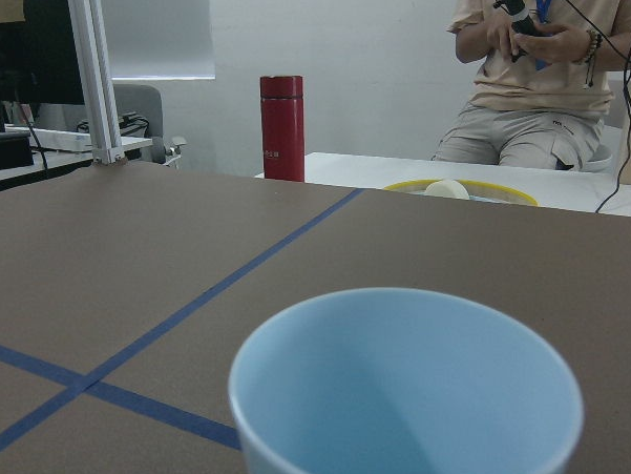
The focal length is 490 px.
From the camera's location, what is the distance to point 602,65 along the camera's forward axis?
4.006 feet

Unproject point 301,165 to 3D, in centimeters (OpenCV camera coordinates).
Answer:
(-2.1, -11.1, 75.8)

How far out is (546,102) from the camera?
4.237ft

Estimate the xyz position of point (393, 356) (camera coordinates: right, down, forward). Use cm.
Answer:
(2.5, 3.8, 15.5)

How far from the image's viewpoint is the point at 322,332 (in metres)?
0.15

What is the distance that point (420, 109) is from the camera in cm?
238.5

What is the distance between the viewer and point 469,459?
0.15m

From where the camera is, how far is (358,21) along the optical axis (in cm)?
235.1

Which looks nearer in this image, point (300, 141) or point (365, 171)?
point (300, 141)

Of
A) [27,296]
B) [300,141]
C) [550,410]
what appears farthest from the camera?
[300,141]

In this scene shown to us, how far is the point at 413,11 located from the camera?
7.368 ft

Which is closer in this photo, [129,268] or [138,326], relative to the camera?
[138,326]

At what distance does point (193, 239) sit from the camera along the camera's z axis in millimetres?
437

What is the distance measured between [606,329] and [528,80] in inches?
47.10

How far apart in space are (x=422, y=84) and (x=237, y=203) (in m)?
2.03

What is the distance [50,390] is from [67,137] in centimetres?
135.4

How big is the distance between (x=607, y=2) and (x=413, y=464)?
54.99 inches

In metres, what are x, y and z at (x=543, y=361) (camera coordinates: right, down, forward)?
(0.059, 0.032, 0.126)

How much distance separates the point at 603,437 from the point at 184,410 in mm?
185

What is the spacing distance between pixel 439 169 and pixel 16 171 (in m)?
1.04

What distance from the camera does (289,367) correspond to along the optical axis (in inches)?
5.72

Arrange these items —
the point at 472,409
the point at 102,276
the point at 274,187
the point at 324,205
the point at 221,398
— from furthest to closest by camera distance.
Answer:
1. the point at 274,187
2. the point at 324,205
3. the point at 102,276
4. the point at 221,398
5. the point at 472,409

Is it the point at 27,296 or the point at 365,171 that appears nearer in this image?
the point at 27,296
